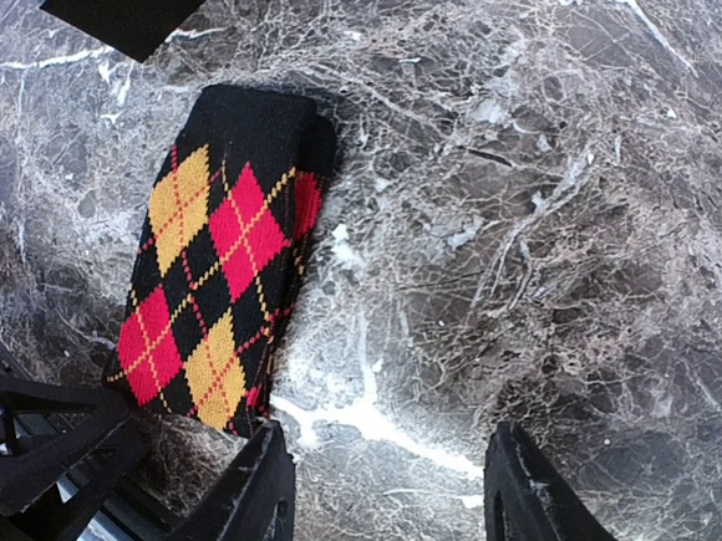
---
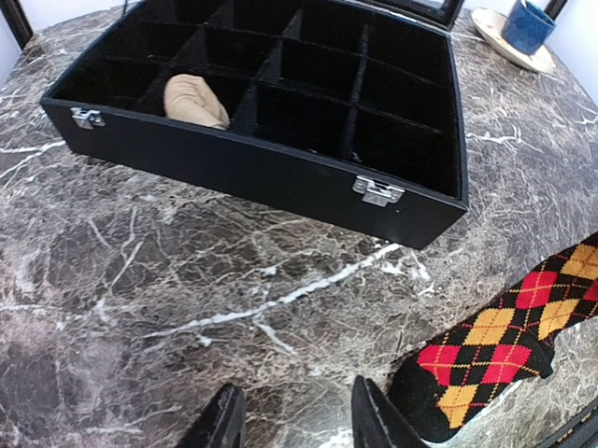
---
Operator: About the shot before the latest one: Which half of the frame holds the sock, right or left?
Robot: Left.
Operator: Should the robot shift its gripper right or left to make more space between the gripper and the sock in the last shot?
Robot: Left.
